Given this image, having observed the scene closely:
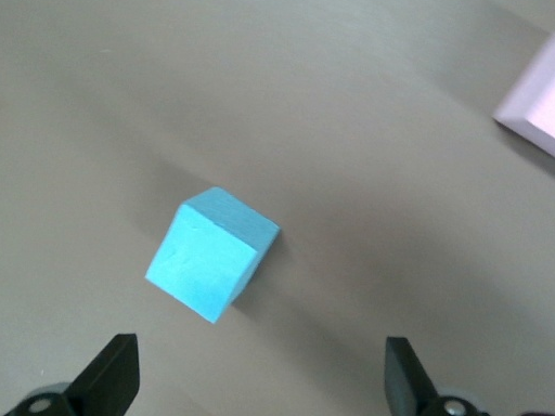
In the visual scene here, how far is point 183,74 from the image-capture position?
31.7 cm

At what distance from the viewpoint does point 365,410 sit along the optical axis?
0.34 metres

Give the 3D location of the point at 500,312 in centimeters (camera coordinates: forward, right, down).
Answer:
(29.6, 16.0, 7.5)

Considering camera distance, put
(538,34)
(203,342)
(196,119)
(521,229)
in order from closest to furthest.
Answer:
(538,34) < (521,229) < (196,119) < (203,342)

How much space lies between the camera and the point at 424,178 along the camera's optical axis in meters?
0.29

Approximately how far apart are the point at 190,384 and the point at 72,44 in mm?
302

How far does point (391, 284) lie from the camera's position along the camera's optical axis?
1.023ft

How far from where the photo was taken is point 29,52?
345mm

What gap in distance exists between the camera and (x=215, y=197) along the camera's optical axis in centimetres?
30.8

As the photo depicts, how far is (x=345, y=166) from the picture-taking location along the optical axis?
0.30 m

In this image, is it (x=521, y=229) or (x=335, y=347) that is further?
(x=335, y=347)

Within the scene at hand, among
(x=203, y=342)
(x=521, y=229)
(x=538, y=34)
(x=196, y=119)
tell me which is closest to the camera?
(x=538, y=34)

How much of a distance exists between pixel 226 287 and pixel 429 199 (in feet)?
0.50

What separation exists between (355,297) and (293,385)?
0.10 metres

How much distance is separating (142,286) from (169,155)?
11.8cm

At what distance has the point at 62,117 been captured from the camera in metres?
0.35

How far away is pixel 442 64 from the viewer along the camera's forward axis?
0.889 ft

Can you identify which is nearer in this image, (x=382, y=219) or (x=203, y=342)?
(x=382, y=219)

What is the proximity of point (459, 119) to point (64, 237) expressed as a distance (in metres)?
0.34

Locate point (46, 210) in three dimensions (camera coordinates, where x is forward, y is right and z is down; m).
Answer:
(0.375, -0.204, 0.002)

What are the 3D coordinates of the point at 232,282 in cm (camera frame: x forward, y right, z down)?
(27.7, -2.9, 4.8)

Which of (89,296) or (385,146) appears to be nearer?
(385,146)
